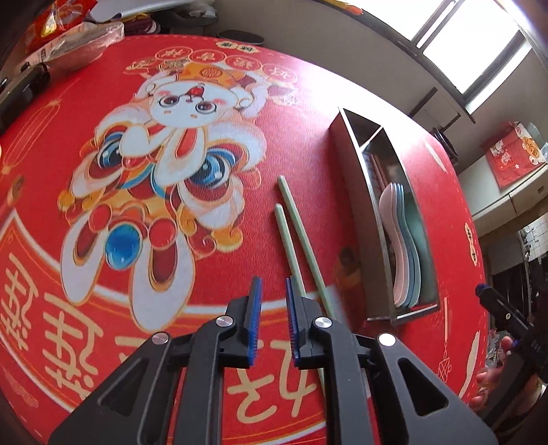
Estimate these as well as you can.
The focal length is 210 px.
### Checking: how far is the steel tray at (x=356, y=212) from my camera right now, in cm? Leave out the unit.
21.7

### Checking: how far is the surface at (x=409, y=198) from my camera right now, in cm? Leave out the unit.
23.0

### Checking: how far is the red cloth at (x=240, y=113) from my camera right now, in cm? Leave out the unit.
23.8

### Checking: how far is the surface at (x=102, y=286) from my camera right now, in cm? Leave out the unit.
12.1

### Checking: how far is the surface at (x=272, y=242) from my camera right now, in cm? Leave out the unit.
18.3

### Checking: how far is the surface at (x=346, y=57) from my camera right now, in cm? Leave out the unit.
84.1

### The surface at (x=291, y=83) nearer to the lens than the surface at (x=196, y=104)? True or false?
false

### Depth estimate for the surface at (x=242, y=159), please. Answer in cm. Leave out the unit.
20.9

